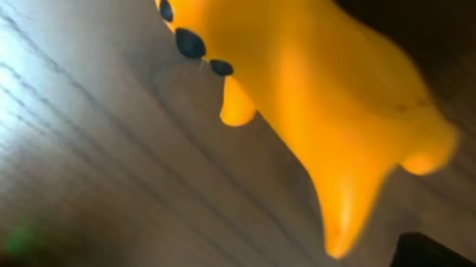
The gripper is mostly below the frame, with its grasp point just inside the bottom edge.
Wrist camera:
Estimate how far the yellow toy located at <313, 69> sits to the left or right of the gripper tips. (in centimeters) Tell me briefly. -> Roughly 4.5 centimetres to the right.
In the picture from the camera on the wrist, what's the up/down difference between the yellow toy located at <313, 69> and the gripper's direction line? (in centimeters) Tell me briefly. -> Offset is 1.7 centimetres up.
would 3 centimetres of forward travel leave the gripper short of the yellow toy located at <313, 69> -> yes
